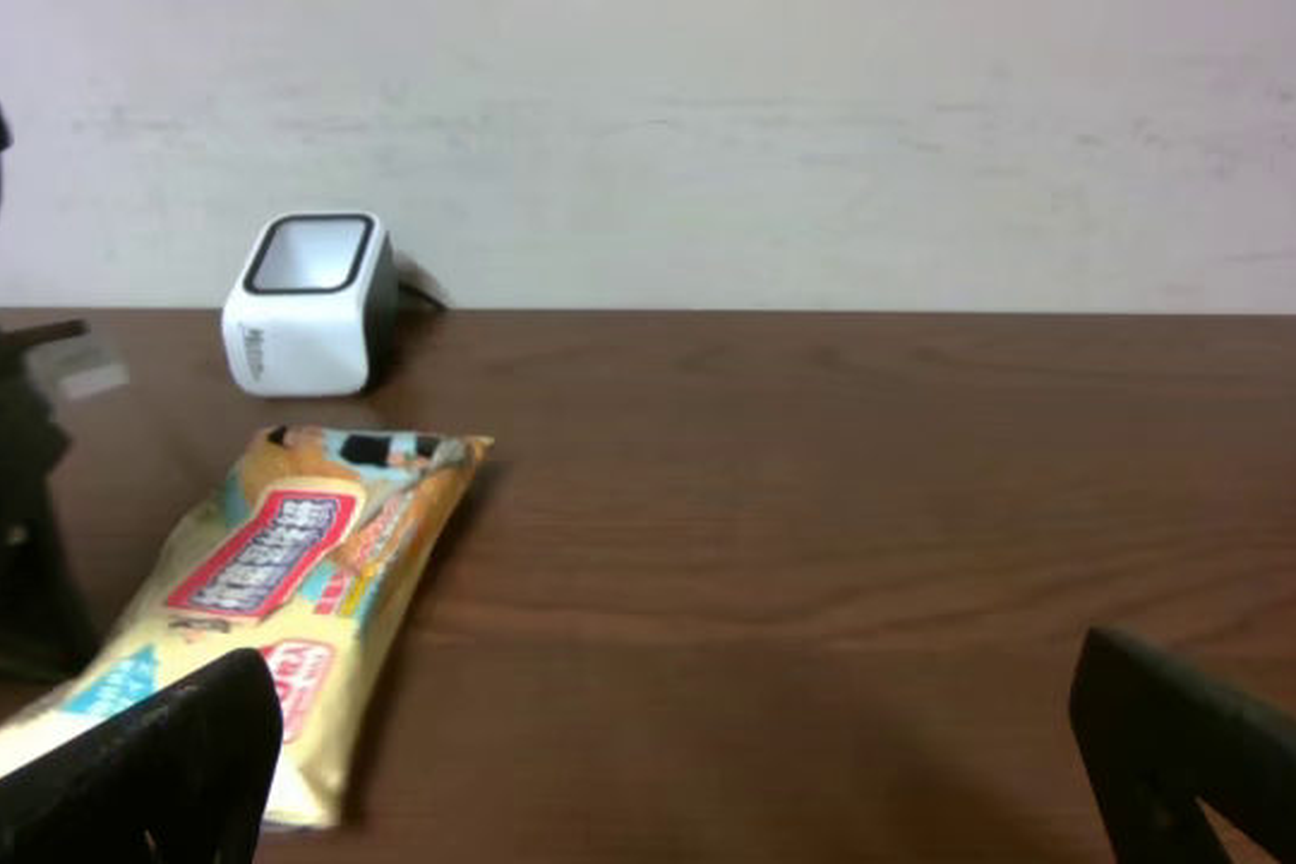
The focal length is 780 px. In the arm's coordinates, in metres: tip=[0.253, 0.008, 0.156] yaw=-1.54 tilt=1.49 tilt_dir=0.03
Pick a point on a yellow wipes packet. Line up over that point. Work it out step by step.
Yellow wipes packet: at (291, 562)
Spot straight below the gripper: below the image
Error right in the image ≈ -0.145 m
Error up in the image ≈ 0.169 m
Image right, in the arm's axes = (cos(yaw), sin(yaw)) = (cos(-1.54), sin(-1.54)) = (0.031, -1.000)
Image up, in the arm's axes = (-sin(yaw), cos(yaw)) = (1.000, 0.031)
Move = error right × image right + error up × image up = -0.145 × (0.031, -1.000) + 0.169 × (1.000, 0.031) = (0.165, 0.150) m
New position = tip + move = (0.253, 0.008) + (0.165, 0.150) = (0.418, 0.158) m
Length of the move = √(0.165² + 0.150²) = 0.223 m
Lined up already (within 0.02 m)? 0.223 ≥ 0.02, so no
